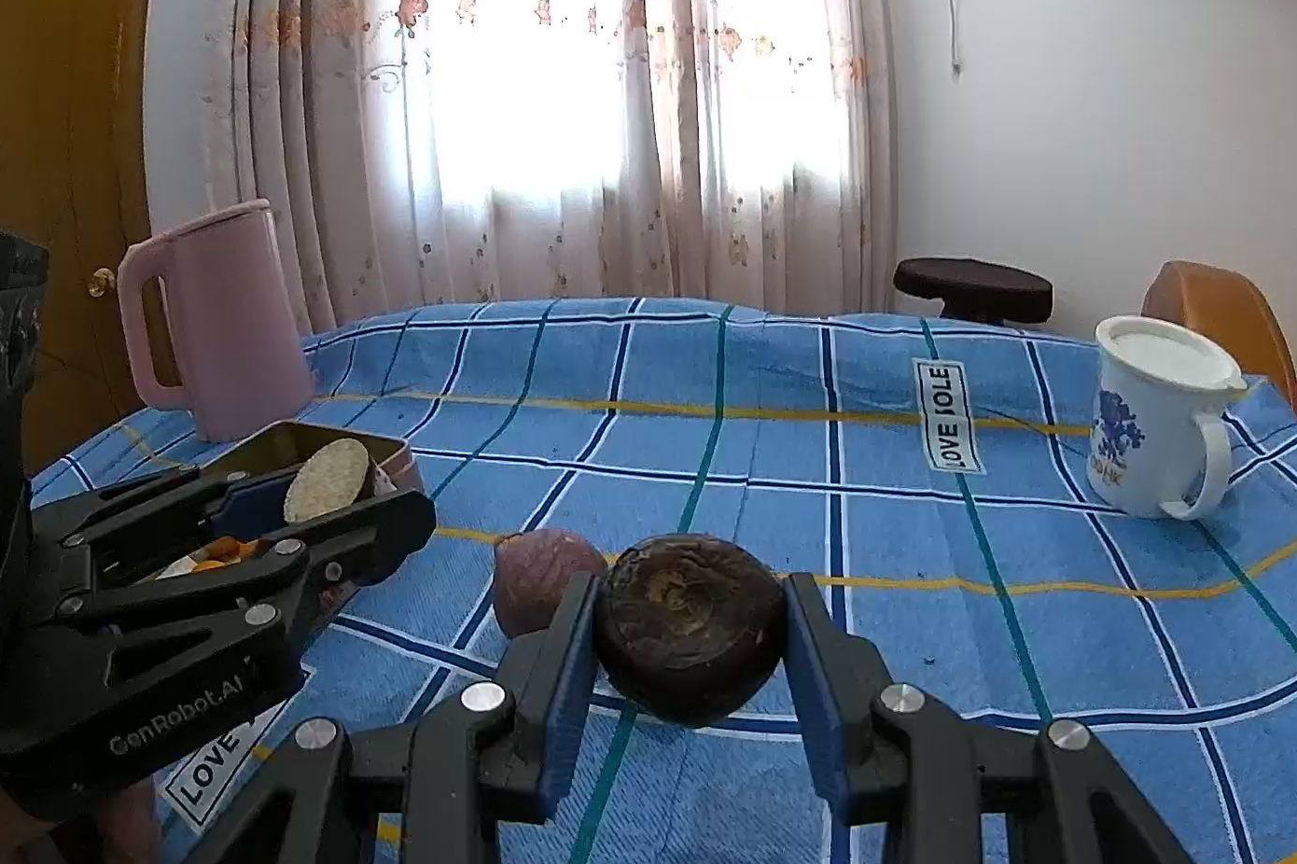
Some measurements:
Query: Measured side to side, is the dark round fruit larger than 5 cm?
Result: no
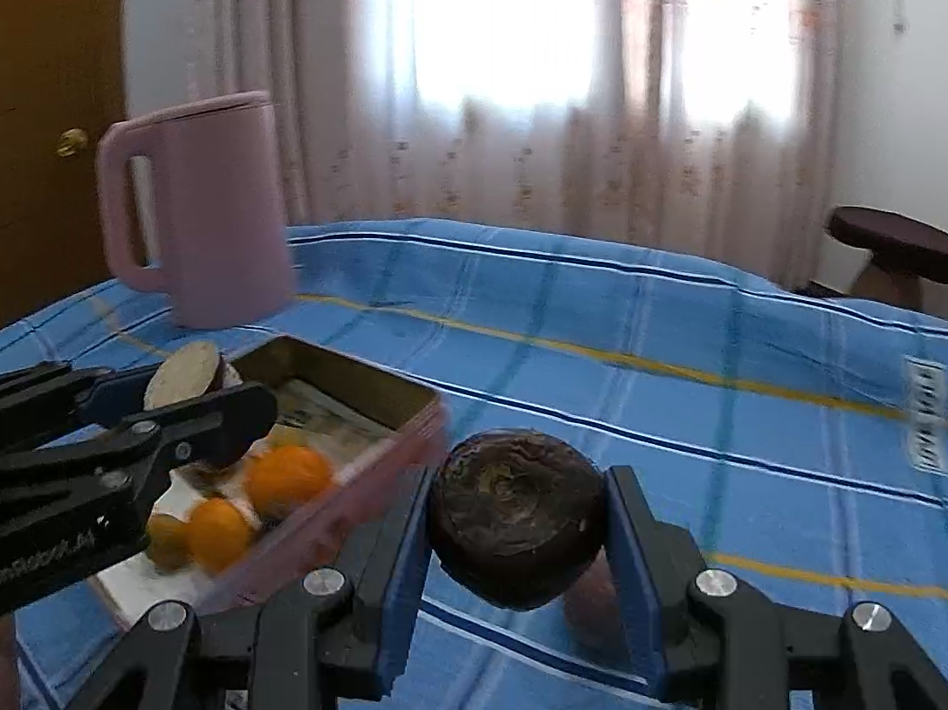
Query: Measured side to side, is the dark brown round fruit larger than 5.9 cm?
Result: no
